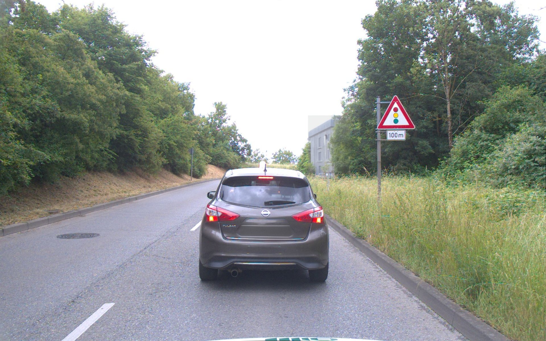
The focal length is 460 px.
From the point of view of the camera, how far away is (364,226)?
9.84 m

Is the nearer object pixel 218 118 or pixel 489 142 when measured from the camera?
pixel 489 142

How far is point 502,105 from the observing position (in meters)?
21.7

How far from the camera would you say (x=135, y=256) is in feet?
26.0

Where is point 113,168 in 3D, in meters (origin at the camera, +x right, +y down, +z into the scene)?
(-8.99, 0.06, 25.12)

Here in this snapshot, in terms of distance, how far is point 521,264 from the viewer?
4.62m

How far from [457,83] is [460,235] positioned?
98.2 feet

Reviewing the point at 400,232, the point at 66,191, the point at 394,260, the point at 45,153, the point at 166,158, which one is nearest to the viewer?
the point at 394,260

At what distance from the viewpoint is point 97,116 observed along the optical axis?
16.6m

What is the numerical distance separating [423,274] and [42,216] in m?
9.79

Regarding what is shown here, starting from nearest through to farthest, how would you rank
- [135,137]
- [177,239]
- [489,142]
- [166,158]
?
[177,239]
[489,142]
[135,137]
[166,158]

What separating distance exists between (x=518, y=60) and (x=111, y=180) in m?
30.9

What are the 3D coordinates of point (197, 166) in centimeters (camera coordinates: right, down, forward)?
(-852, -17, 4915)

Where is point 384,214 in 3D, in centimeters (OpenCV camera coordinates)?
(208, 87, 891)

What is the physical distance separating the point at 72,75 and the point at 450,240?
543 inches

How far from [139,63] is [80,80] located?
10.4 meters

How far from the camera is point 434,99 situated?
2900cm

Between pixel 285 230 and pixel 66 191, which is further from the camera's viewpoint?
pixel 66 191

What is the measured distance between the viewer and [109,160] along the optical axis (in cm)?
2515

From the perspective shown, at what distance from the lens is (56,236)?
9.87 meters

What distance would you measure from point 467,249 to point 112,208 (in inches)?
525

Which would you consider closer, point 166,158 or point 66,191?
point 66,191

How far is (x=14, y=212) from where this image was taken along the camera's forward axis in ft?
41.7
